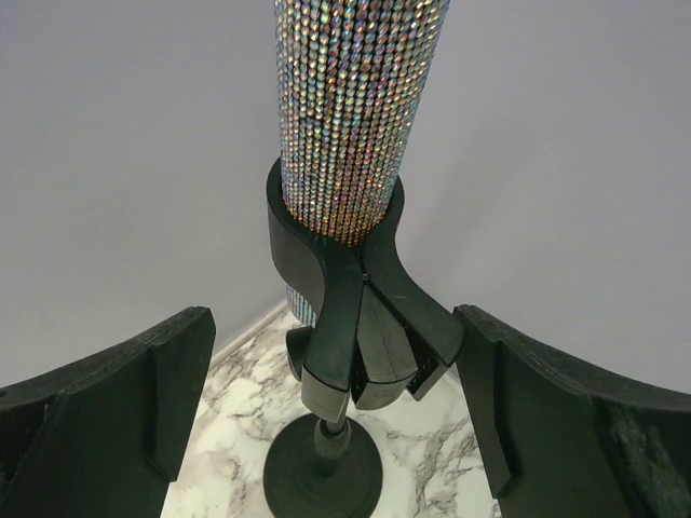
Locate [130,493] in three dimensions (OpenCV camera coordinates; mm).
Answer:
(-47, 51, 91)

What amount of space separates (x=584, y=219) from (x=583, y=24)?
0.126m

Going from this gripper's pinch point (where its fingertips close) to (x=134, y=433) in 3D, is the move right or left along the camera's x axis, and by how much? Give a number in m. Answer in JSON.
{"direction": "left", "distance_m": 0.041}

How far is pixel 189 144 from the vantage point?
274mm

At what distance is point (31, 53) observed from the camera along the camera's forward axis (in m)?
0.182

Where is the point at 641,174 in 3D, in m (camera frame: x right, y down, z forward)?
(0.181, -0.054, 0.259)

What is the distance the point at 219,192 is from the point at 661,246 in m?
0.309

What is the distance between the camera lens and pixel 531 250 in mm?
344

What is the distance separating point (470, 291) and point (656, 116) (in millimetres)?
223

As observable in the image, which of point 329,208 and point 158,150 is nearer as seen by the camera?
point 329,208

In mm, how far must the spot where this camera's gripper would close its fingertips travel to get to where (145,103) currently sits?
175

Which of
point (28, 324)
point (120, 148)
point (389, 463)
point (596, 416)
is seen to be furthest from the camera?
point (389, 463)

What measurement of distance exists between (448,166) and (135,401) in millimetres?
315

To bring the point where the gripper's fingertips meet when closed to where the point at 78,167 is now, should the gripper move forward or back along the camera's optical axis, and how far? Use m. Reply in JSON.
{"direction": "forward", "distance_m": 0.079}

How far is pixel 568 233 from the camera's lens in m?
0.314

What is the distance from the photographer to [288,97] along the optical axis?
4.19 inches

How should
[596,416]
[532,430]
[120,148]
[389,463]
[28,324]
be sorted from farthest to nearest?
1. [389,463]
2. [28,324]
3. [120,148]
4. [532,430]
5. [596,416]

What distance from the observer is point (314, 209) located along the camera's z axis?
0.133 m

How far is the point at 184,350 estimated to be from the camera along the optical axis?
0.121 metres

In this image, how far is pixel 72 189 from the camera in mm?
233

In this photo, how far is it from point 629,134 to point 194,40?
25.9cm

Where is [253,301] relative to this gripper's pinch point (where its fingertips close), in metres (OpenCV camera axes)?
(-0.098, 0.025, 0.317)

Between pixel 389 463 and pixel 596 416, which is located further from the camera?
pixel 389 463

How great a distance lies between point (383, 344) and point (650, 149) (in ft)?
0.743

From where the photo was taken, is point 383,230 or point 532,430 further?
point 383,230

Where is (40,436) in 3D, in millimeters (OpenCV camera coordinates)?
(-48, 27, 65)

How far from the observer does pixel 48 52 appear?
186 millimetres
